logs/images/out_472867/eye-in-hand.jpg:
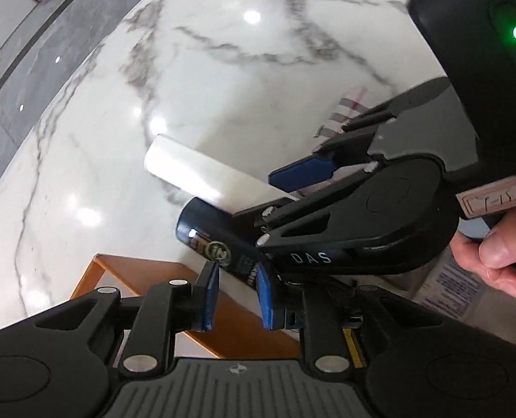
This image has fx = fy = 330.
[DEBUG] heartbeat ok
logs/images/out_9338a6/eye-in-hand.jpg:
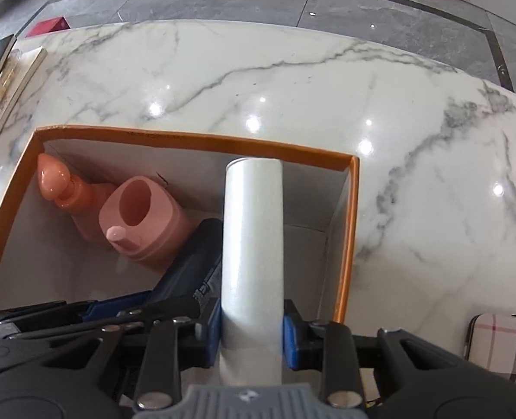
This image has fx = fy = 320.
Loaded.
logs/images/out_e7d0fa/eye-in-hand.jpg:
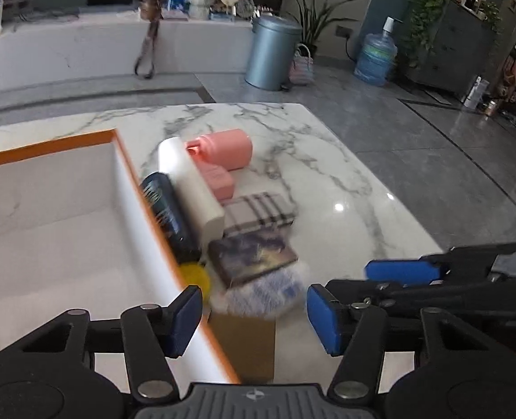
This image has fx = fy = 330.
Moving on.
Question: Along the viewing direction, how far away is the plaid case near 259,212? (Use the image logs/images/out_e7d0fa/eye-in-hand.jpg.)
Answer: about 401 millimeters

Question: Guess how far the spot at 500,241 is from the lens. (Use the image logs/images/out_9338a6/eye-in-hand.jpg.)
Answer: about 248 millimeters

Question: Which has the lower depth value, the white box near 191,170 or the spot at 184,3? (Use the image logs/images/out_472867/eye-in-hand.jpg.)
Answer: the white box near 191,170

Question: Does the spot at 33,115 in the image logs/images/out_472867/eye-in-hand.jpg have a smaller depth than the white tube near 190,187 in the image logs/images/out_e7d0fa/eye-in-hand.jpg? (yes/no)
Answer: no

